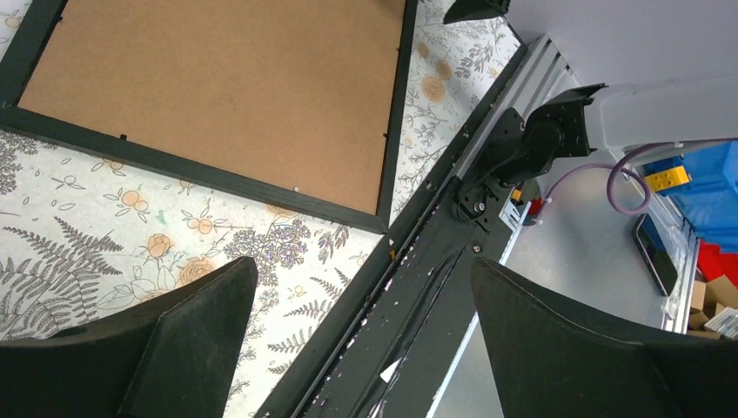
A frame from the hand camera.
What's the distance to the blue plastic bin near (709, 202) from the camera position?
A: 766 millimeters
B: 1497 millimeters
A
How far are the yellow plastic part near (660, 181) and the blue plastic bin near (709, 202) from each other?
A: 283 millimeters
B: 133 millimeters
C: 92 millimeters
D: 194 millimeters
B
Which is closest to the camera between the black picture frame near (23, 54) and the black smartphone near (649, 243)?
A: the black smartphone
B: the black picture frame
B
